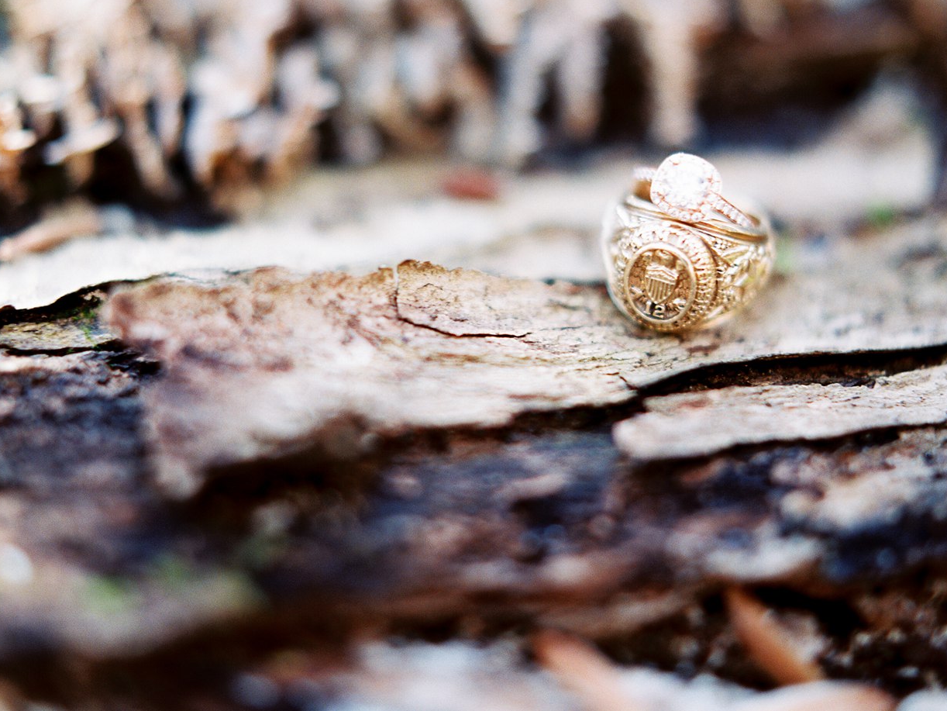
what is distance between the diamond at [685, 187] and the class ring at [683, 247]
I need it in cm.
0.9 cm or so.

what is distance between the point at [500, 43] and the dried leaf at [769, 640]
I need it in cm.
11.3 cm or so.

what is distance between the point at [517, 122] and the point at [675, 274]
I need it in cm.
6.3 cm or so.

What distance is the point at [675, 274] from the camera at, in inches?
About 4.8 in from the camera.

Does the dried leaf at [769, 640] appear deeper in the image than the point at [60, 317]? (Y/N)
N

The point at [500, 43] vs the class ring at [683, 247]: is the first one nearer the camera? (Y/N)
N

